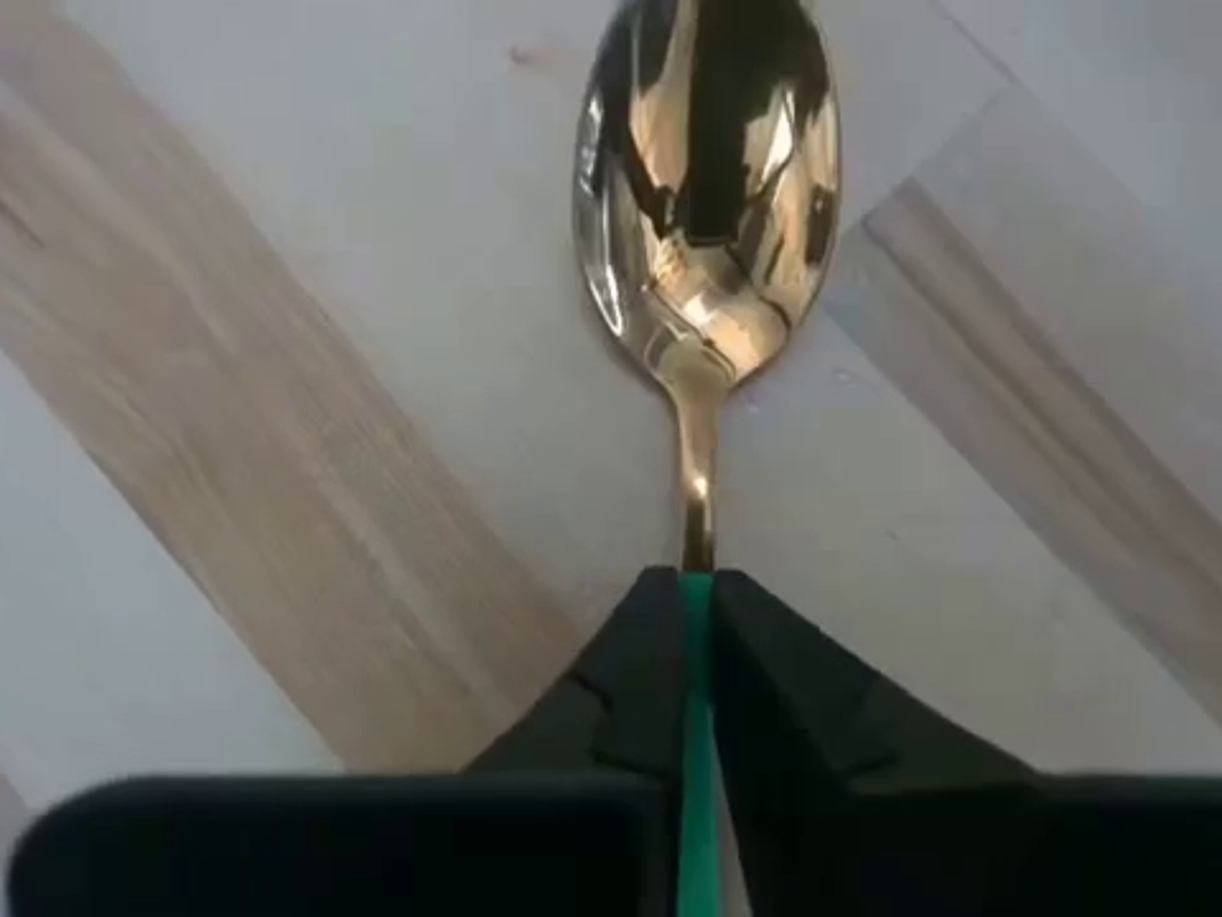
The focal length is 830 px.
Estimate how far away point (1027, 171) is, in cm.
11.2
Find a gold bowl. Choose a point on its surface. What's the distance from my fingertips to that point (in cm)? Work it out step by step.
Where the fingertips would meet: at (698, 605), depth ≈ 10.9 cm
Gold bowl: at (709, 177), depth ≈ 10.2 cm
Ahead = object depth - fingertip depth = 10.2 - 10.9 = -0.7 cm
Right of the fingertips ≈ 0.1 cm
Down from the fingertips ≈ -5.4 cm
Straight-line distance = √(ahead² + right² + down²) = √((-0.7)² + 0.1² + (-5.4)²) = 5.4 cm
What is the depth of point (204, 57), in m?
0.119
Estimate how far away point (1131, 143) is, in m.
0.111
